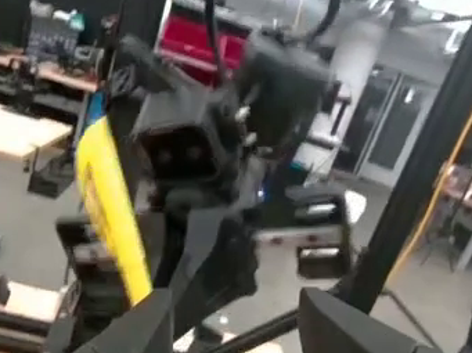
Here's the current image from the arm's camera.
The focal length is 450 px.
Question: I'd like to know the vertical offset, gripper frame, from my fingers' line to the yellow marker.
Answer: 1 cm up

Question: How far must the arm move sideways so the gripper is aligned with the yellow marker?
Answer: 5 cm left

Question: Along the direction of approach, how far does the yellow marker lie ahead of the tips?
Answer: 8 cm

